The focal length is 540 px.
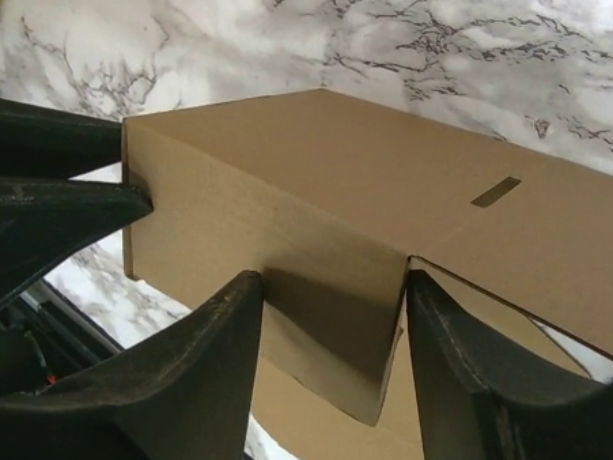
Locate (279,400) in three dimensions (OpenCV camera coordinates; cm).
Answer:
(-1.6, 10.3, 32.8)

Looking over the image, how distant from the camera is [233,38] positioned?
26.8cm

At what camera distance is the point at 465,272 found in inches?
4.44

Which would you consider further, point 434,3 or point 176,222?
point 434,3

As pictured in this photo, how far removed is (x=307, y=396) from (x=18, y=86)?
12.59 inches

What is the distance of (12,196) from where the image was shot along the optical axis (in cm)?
15.0

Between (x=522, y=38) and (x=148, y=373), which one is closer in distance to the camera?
(x=148, y=373)

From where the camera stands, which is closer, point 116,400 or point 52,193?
point 116,400

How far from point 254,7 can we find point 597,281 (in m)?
0.202

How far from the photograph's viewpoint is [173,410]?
3.09 inches

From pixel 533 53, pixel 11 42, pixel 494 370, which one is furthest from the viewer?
pixel 11 42

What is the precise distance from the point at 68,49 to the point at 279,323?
0.970ft

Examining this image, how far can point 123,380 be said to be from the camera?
3.11 inches

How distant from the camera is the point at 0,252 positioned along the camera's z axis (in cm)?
16.5

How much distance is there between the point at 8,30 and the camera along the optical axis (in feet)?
1.325

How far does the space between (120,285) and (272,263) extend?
0.971ft

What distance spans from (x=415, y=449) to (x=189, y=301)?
158 mm

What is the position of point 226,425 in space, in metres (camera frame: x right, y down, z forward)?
(-0.015, 0.038, 0.107)

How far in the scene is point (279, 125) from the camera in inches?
7.17

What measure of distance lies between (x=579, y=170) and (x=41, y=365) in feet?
1.624

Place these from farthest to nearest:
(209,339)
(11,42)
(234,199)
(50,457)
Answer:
(11,42) > (234,199) > (209,339) > (50,457)

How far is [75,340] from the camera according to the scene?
474 millimetres

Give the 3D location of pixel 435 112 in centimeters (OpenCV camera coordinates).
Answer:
(5.2, -4.7, 21.0)
